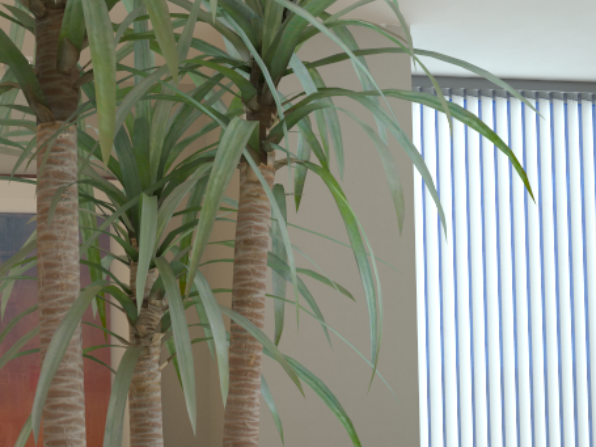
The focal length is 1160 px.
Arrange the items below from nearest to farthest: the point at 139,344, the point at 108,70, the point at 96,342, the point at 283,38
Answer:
the point at 108,70 → the point at 283,38 → the point at 139,344 → the point at 96,342

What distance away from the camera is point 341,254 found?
531 centimetres

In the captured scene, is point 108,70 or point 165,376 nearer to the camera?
point 108,70

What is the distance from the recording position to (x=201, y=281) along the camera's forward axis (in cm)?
126

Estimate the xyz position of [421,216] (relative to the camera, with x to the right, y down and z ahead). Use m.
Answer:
(0.64, -0.03, 6.28)

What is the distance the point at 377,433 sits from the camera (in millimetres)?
5184

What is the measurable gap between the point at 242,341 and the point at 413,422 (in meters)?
4.08

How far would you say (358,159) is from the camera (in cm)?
542

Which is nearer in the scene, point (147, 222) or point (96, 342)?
point (147, 222)

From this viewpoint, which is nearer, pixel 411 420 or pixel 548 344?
pixel 411 420

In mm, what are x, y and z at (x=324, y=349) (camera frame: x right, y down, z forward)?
(119, 563, 5198)

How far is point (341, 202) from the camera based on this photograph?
4.64 feet

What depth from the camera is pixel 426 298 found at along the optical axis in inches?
245

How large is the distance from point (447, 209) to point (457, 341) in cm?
70

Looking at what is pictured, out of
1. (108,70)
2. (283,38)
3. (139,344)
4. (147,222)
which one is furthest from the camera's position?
(139,344)

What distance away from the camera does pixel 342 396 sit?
17.0 feet

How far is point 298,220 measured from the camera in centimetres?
529

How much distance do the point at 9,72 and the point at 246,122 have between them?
384 mm

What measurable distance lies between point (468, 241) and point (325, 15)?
501 centimetres

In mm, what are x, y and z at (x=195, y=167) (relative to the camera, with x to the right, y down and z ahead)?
(-122, -66, 1393)

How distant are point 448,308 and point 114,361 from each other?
5.84ft

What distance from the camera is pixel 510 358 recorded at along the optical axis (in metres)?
6.24

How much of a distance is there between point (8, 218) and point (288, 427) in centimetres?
188
